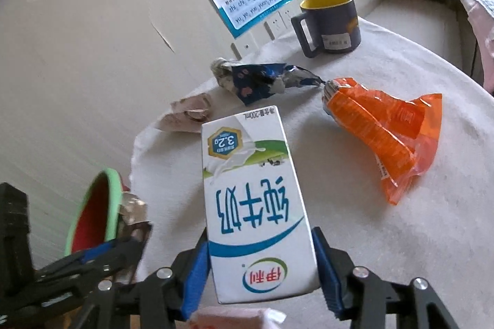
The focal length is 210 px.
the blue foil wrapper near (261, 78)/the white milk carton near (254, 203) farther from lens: The blue foil wrapper
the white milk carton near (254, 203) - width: 49 mm
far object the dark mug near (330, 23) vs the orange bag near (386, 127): The dark mug
